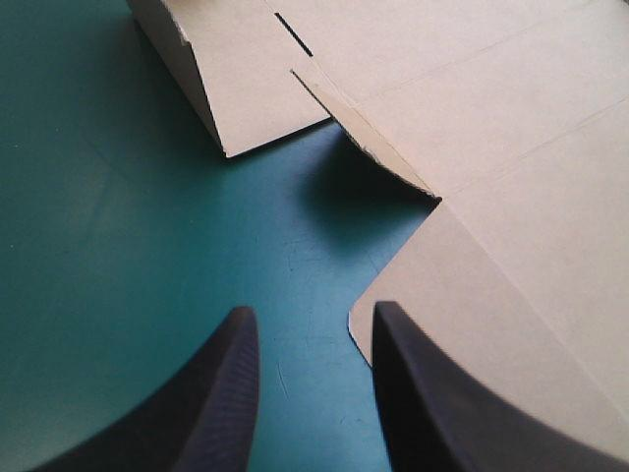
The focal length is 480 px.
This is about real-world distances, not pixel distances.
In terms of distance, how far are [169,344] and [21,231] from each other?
122 millimetres

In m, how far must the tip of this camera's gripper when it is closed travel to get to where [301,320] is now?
0.161

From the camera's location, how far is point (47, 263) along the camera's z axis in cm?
29.3

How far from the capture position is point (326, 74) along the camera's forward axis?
0.372m

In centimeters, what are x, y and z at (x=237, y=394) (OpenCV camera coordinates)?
(-1.4, 3.5, 9.3)

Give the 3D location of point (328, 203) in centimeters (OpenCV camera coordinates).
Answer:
(1.2, -0.6, 31.7)

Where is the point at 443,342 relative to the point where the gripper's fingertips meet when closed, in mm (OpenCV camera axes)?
(72, 41, 151)

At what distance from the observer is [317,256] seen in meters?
0.298

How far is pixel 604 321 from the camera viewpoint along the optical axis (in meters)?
0.278

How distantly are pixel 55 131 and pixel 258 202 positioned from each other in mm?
156

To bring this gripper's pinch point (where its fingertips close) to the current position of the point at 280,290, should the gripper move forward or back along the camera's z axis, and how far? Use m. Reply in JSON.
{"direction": "forward", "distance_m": 0.167}

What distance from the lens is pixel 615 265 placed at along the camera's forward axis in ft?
0.969

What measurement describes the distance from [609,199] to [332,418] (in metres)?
0.226

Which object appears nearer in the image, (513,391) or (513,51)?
(513,391)

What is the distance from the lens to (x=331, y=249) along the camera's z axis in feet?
0.986

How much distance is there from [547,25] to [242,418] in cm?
41.8

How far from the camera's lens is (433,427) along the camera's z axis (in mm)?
68

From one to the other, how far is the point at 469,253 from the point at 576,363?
8.0 cm

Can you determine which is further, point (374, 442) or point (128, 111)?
point (128, 111)

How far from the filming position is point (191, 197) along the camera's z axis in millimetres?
318

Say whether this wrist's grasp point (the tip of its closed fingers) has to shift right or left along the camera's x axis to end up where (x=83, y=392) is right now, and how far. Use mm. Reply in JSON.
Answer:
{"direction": "left", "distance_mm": 121}

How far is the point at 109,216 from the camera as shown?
12.18 inches

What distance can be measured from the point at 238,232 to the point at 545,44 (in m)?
0.288

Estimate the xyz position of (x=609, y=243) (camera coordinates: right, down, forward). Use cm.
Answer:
(18.4, 1.9, 30.3)

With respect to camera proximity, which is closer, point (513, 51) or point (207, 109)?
point (207, 109)
